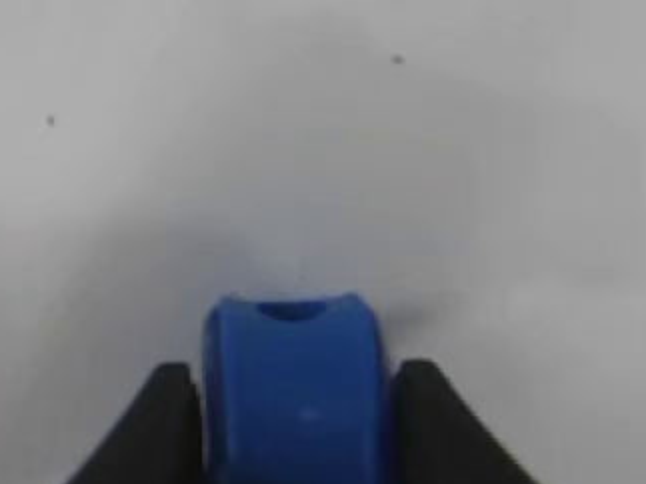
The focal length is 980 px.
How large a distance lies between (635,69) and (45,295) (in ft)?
0.269

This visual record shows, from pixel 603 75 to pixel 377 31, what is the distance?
30 mm

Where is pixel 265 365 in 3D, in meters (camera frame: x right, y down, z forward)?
(-0.006, 0.013, 0.107)

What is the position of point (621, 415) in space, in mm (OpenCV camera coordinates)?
(41, 24, 139)

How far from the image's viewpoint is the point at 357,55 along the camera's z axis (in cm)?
12.4

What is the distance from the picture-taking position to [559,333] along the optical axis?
136 mm

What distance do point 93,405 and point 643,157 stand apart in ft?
0.262

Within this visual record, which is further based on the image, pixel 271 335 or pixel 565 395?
pixel 565 395

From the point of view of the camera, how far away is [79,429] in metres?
0.131

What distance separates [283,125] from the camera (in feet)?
0.410

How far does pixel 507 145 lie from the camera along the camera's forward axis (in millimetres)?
129

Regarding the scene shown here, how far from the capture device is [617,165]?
13.1 centimetres

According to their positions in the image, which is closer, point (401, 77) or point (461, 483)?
point (461, 483)

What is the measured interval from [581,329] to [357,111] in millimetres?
43

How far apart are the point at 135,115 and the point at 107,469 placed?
0.157 ft

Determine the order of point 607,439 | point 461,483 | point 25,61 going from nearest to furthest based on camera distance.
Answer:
point 461,483, point 25,61, point 607,439

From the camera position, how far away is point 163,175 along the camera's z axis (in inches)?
4.91

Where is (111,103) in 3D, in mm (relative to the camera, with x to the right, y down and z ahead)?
(-27, -17, 122)

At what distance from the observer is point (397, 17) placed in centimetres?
12.3

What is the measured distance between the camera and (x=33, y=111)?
0.121m

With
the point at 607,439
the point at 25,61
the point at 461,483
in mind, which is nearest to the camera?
the point at 461,483

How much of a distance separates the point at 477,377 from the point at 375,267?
0.070 feet

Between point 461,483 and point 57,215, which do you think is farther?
point 57,215
